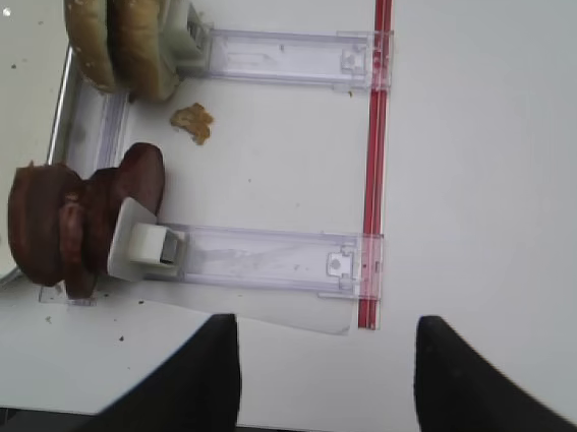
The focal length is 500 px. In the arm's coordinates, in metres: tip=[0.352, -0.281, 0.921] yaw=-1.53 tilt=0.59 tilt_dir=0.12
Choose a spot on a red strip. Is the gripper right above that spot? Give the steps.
Red strip: pixel (367, 313)
Spot straight below the gripper: (341, 336)
Gap right in the image ≈ 0.016 m
Gap up in the image ≈ 0.012 m
Image right, in the arm's axes = (cos(yaw), sin(yaw)) = (cos(-1.53), sin(-1.53)) = (0.041, -0.999)
Image up, in the arm's axes = (-sin(yaw), cos(yaw)) = (0.999, 0.041)
Move = gap right × image right + gap up × image up = 0.016 × (0.041, -0.999) + 0.012 × (0.999, 0.041) = (0.013, -0.015) m
Target = tip + move = (0.352, -0.281) + (0.013, -0.015) = (0.365, -0.296) m
Distance to move = √(0.013² + (-0.015)²) = 0.01985 m
Lined up (within 0.02 m)? 0.01985 < 0.02, so yes
